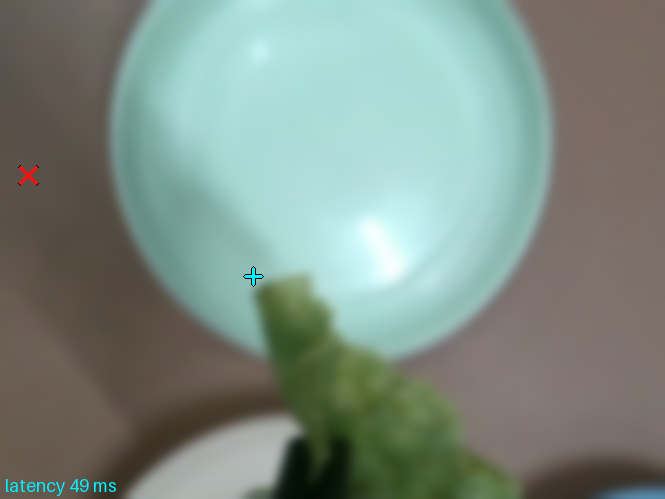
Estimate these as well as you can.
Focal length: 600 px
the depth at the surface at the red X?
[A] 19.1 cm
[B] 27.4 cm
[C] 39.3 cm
B
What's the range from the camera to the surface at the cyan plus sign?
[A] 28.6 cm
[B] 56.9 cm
A
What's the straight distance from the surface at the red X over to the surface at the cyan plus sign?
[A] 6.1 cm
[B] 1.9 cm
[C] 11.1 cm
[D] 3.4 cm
C
